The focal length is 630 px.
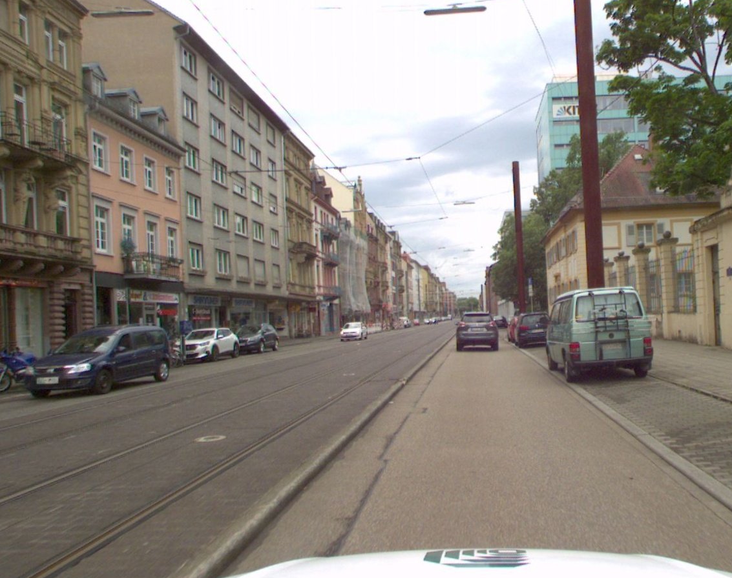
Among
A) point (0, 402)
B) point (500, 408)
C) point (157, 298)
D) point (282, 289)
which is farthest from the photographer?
point (282, 289)

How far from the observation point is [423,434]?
8.10 metres

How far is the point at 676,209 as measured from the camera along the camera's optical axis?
36.7m

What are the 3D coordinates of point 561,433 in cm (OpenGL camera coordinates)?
(252, -183, -764)

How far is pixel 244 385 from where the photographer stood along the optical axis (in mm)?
15087

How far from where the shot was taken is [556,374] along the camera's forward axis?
14950mm

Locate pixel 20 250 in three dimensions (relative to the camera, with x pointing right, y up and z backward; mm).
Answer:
(-11445, 1221, -23677)

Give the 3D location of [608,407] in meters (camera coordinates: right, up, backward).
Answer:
(3.91, -1.88, -9.47)

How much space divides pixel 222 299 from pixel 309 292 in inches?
864

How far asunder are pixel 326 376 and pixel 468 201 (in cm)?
3383

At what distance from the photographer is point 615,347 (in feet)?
40.4

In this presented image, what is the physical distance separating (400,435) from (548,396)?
4315mm

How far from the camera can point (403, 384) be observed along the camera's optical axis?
13.5m

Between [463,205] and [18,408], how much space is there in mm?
37899

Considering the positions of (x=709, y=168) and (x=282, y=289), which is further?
(x=282, y=289)

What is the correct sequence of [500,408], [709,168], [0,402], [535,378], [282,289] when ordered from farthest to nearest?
[282,289], [709,168], [0,402], [535,378], [500,408]

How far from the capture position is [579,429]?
25.7 ft

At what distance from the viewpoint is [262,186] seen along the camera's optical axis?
52.4m

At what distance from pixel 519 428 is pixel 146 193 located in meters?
30.0

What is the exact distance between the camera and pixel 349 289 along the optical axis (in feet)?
260

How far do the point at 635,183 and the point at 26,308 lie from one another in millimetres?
33894

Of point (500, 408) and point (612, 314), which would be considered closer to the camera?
point (500, 408)

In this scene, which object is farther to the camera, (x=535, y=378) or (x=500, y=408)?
(x=535, y=378)
